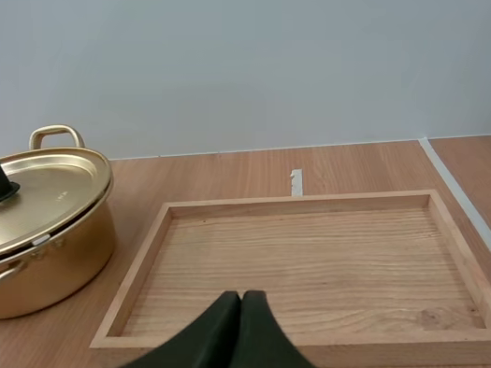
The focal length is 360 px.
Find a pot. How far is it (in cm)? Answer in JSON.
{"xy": [38, 233], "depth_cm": 24.1}
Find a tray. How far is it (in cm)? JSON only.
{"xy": [310, 271], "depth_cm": 28.4}
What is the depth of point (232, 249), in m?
0.31
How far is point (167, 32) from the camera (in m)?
0.40
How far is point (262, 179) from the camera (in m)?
0.42
